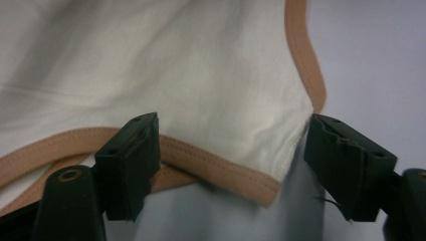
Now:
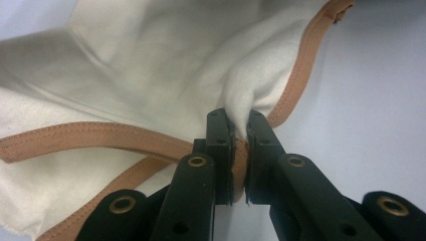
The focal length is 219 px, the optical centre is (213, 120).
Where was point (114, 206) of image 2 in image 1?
on the gripper
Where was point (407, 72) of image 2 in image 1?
[398, 26]
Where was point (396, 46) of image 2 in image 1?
out of view
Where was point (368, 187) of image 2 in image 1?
hidden
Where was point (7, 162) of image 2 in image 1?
out of view
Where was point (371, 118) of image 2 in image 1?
[358, 75]
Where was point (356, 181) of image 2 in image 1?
hidden
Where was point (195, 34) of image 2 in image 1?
out of view
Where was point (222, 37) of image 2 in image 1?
out of view
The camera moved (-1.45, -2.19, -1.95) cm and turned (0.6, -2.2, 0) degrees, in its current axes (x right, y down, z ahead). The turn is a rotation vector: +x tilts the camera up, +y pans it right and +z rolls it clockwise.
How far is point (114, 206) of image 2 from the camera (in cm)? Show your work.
Same point in image 1: it moves with the camera, so can't triangulate
Depth ≈ 5.7 cm
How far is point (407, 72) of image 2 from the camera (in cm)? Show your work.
Same point in image 1: (398, 26)
Lens distortion: small
With the camera's turn undone = (398, 26) rotated by (-0.6, 2.2, 0) degrees = (412, 26)
Disparity in y = 26 - 72 = -46 px
Pixels from centre = 26 - 120 = -94 px
Depth = (focal length · move down - pixels from centre · move ahead) / disparity = (219 · (-2.19) - (-94) · (-1.95)) / (-46) = (-479.61 - 183.3) / (-46) = -662.91 / (-46) = 14.4 cm
